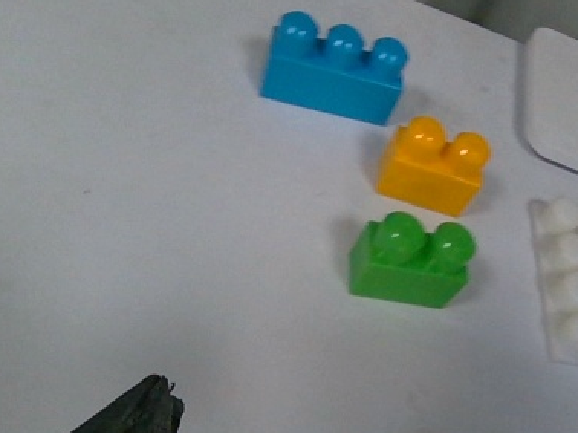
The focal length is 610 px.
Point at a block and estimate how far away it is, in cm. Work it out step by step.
Location: (329, 75)
Edges: (269, 51), (403, 84)
Size in the image = sqrt((403 - 269)^2 + (84 - 51)^2) = 138 px
Physical size: about 9.4 cm
Depth = focal length * physical size / size in the image = 610 * 9.4 / 138 = 41.6 cm
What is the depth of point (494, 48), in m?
0.570
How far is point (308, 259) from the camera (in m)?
0.375
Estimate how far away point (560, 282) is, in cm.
41.6
